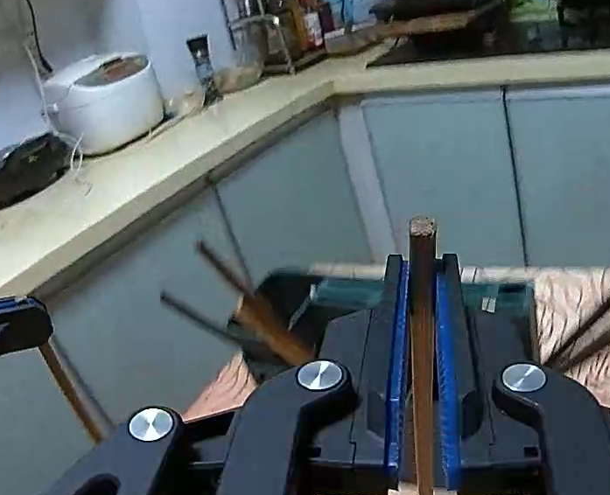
**Is the camera closer to the surface at (24,119) than to the surface at (521,137)? Reply YES or NO.**
NO

**distance the surface at (507,302) and the surface at (459,448)**
27.5 cm

**Which has the lower depth value, the surface at (507,302) or the surface at (227,17)?**
the surface at (507,302)

**What is the depth value of the surface at (556,416)?**
6.3 cm

**Does the surface at (459,448) appear closer to the camera than the surface at (381,17) in this picture? Reply YES or NO.**
YES

**In the actual world, the surface at (24,119) is how far from the surface at (227,17)?**
66.6 cm

**Please compute the straight-line distance between the surface at (556,416) and the surface at (521,137).**
113.6 cm

